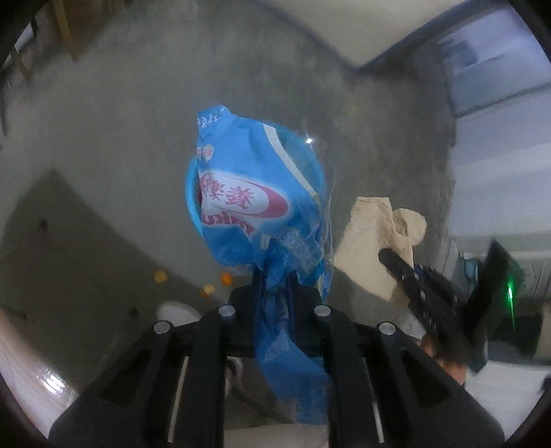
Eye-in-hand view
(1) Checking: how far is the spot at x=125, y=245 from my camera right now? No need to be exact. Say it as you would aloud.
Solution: Thirty-seven centimetres
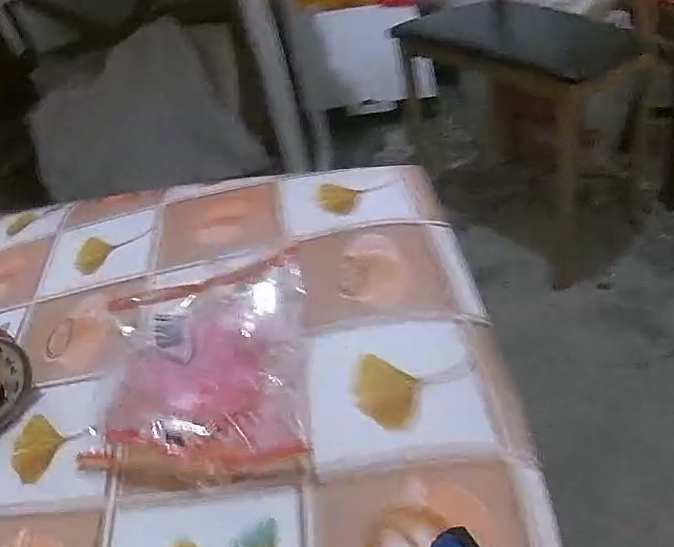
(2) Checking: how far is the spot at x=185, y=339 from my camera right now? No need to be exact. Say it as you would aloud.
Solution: Thirty-five centimetres
